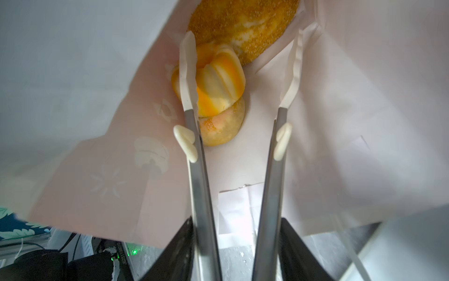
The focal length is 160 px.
Determine whether the round bun near (223, 134) lies to the left or right of the gripper fingers in image coordinates. left
Given the seeded loaf near (242, 24), is the round bun near (223, 134) down or up from it in the picture? down
What's the sideways direction that gets the gripper in line with the seeded loaf near (242, 24)? right
Would the fingertips overshoot the level of the seeded loaf near (242, 24) were the gripper moved 22 centimetres forward along its axis? Reply YES or NO. YES.
